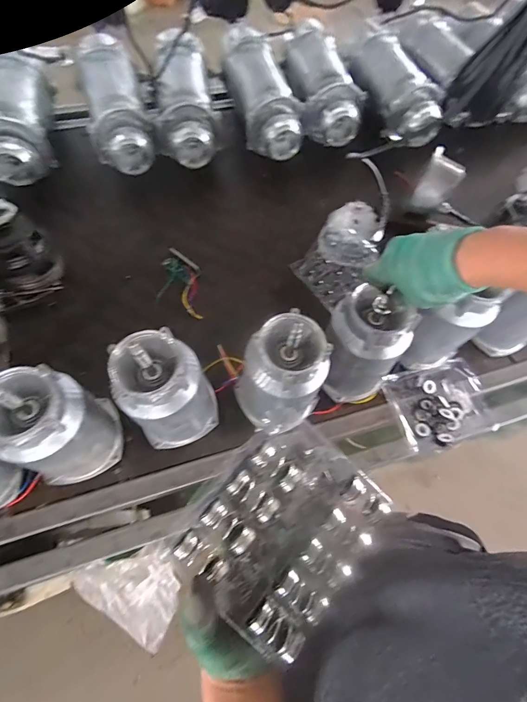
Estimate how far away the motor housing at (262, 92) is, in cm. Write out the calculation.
Edge pixels: (239, 23), (284, 160)
Real span: about 36.4 cm
Span in pixels = sqrt((284 - 239)^2 + (160 - 23)^2) = 144 px
Focal length: about 350 px
Depth = focal length * real span / span in pixels = 350 * 36.4 / 144 = 88.5 cm
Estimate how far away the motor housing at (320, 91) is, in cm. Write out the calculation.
Edge pixels: (305, 21), (345, 146)
Real span: about 34.0 cm
Span in pixels = sqrt((345 - 305)^2 + (146 - 21)^2) = 131 px
Depth = focal length * real span / span in pixels = 350 * 34.0 / 131 = 90.8 cm
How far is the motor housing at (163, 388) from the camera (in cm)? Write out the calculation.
Edge pixels: (133, 333), (190, 444)
Real span: about 19.0 cm
Span in pixels = sqrt((190 - 133)^2 + (444 - 333)^2) = 125 px
Depth = focal length * real span / span in pixels = 350 * 19.0 / 125 = 53.2 cm
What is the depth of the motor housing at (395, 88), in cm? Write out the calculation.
Edge pixels: (369, 31), (426, 144)
Real span: about 32.6 cm
Span in pixels = sqrt((426 - 369)^2 + (144 - 31)^2) = 127 px
Depth = focal length * real span / span in pixels = 350 * 32.6 / 127 = 89.8 cm
